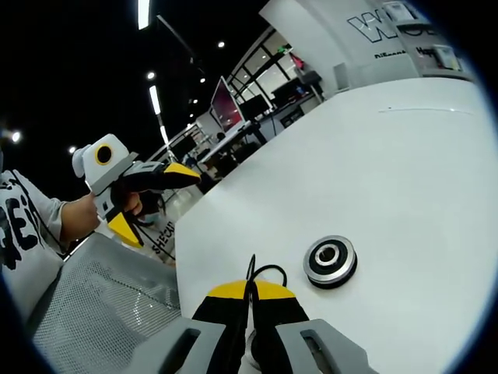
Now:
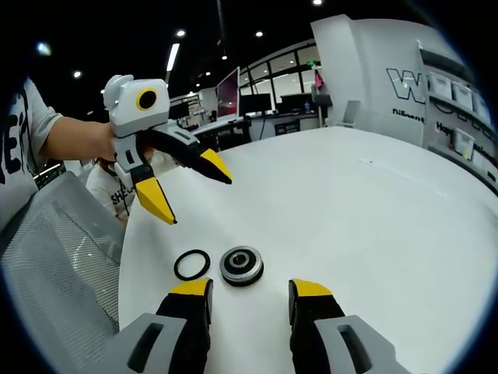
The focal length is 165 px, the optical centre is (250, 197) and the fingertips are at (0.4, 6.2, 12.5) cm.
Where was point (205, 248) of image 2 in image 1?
[274, 261]
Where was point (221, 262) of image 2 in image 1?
[305, 263]
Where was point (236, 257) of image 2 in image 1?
[323, 252]
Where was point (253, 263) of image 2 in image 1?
[344, 256]
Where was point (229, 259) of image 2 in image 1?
[315, 257]
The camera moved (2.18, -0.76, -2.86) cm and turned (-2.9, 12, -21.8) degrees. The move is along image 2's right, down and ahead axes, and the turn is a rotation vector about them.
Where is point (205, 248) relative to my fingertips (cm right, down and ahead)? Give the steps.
In image 1: (274, 261)
Lens distortion: too large to triangulate
Estimated depth ≈ 19.8 cm
Right of the camera ≈ -5.7 cm
Down from the camera ≈ 6.5 cm
Offset = (right, down, depth) − fingertips = (-5.7, 6.5, 19.8) − (0.4, 6.2, 12.5) = (-6.1, 0.3, 7.3) cm
Between the fingers? no
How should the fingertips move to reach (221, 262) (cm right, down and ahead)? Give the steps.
In image 1: (305, 263)
Lens distortion: too large to triangulate
Estimated depth ≈ 15.5 cm
Right of the camera ≈ -3.0 cm
Down from the camera ≈ 6.5 cm
Offset = (right, down, depth) − fingertips = (-3.0, 6.5, 15.5) − (0.4, 6.2, 12.5) = (-3.4, 0.3, 3.0) cm
Between the fingers? no
